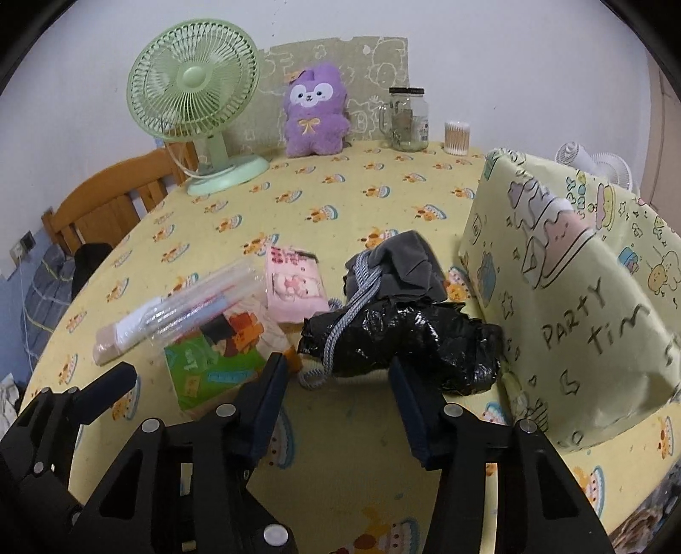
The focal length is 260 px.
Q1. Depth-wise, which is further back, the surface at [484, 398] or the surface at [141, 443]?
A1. The surface at [484, 398].

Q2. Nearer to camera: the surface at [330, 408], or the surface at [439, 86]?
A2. The surface at [330, 408].

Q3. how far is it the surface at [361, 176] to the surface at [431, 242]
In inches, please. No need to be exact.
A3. 8 in.

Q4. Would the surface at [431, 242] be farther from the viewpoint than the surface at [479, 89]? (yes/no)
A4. No.

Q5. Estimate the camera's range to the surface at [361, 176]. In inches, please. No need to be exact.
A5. 14 in.

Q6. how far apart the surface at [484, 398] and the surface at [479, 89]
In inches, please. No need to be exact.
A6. 27 in.

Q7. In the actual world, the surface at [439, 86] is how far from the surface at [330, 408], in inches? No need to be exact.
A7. 27 in.

